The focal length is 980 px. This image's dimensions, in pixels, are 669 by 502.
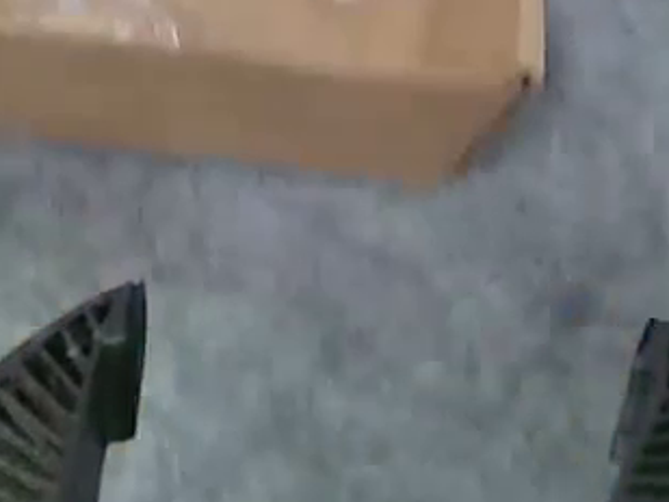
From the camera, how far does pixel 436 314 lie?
0.21m

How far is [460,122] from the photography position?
7.33 inches

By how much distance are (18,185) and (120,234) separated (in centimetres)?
2.5

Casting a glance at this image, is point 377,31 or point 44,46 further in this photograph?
point 377,31

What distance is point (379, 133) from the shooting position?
19.4 centimetres

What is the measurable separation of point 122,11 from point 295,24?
0.04 meters

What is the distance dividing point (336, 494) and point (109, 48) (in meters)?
0.10

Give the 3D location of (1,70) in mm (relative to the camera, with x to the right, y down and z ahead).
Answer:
(-63, -34, 179)

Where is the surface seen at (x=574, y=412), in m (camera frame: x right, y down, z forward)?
(0.048, 0.032, 0.209)

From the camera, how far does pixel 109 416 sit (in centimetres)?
11.5

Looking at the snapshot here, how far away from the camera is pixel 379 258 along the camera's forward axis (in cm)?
21.2

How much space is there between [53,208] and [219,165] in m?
0.04

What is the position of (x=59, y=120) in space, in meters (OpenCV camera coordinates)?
(-0.057, -0.027, 0.198)

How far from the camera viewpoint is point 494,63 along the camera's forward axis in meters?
0.18

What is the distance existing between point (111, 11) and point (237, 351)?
0.282ft

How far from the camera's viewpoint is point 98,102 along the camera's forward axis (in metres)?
0.19

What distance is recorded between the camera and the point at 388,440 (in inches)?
7.89

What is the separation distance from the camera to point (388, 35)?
0.23 metres
